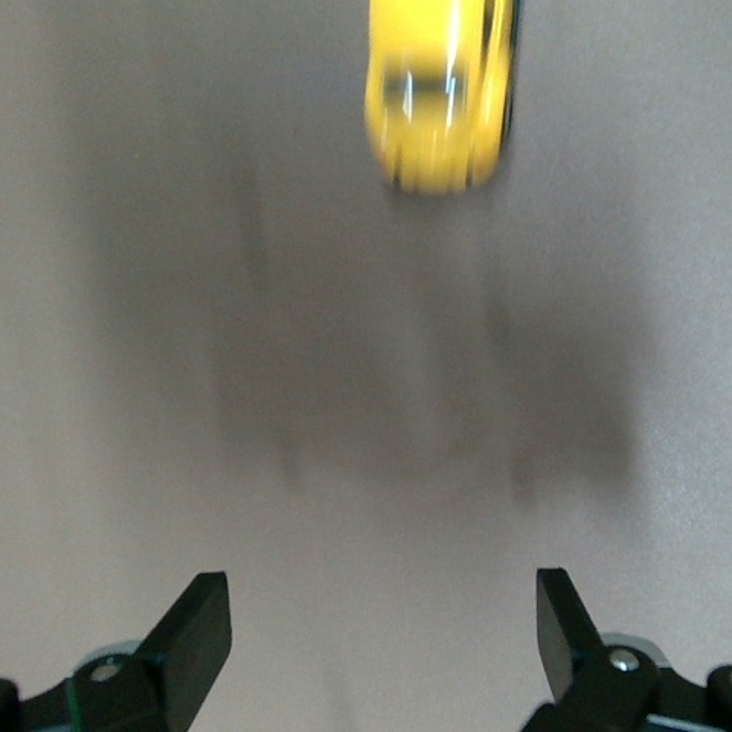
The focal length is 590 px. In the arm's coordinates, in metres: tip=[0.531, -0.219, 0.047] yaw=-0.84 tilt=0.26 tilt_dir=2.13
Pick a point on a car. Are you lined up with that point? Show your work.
Car: at (438, 95)
Going straight down, the gripper lands at: (421, 531)
Error right in the image ≈ 0.011 m
Error up in the image ≈ 0.141 m
Image right, in the arm's axes = (cos(yaw), sin(yaw)) = (cos(-0.84), sin(-0.84)) = (0.667, -0.745)
Image up, in the arm's axes = (-sin(yaw), cos(yaw)) = (0.745, 0.667)
Move = error right × image right + error up × image up = 0.011 × (0.667, -0.745) + 0.141 × (0.745, 0.667) = (0.112, 0.086) m
Target = tip + move = (0.531, -0.219) + (0.112, 0.086) = (0.643, -0.133) m
Distance to move = √(0.112² + 0.086²) = 0.141 m
Lined up (within 0.02 m)? 0.141 ≥ 0.02, so no
